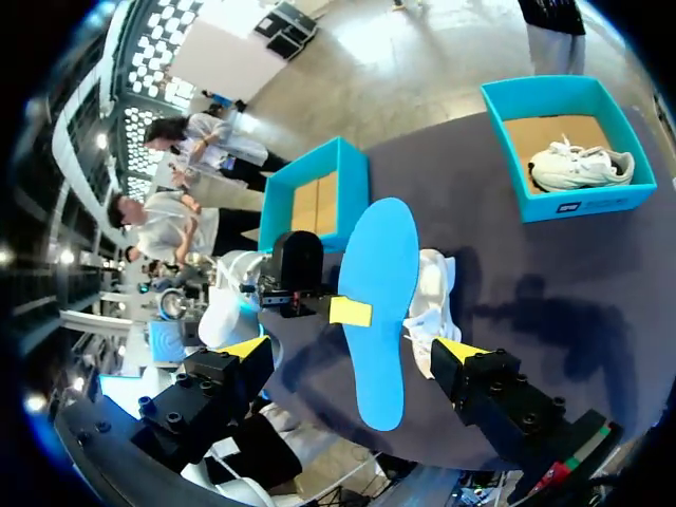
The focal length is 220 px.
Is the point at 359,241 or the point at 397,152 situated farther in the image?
the point at 397,152

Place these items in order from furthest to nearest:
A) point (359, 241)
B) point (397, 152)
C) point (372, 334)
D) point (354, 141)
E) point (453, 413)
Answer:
point (354, 141), point (397, 152), point (453, 413), point (359, 241), point (372, 334)

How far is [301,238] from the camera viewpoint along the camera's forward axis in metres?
0.277

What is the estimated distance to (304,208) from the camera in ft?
2.679

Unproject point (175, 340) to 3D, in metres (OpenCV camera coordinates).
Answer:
(-2.304, 1.052, 2.068)

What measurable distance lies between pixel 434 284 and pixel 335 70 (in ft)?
10.839

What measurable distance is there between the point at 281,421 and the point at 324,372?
1.528 ft

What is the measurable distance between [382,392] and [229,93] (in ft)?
22.277

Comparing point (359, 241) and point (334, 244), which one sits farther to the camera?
point (334, 244)

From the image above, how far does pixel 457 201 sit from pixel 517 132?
0.871 ft

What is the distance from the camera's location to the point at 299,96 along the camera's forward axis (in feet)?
8.950

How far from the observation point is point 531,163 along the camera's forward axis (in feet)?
1.061

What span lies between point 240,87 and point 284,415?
655.9cm

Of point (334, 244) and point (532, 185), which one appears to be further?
point (334, 244)

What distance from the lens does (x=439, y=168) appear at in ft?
1.705

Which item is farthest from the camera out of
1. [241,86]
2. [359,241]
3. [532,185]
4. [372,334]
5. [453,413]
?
[241,86]

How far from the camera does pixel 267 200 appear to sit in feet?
2.492

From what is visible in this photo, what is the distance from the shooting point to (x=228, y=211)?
146.6 centimetres

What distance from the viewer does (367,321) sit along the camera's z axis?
0.208m

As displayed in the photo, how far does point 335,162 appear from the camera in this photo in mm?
688

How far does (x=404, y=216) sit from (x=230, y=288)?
32.3 centimetres

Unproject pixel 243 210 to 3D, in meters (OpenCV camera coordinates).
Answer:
(-0.858, -0.384, 1.565)

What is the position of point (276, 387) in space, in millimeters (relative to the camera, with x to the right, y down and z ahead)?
(-335, 555, 815)
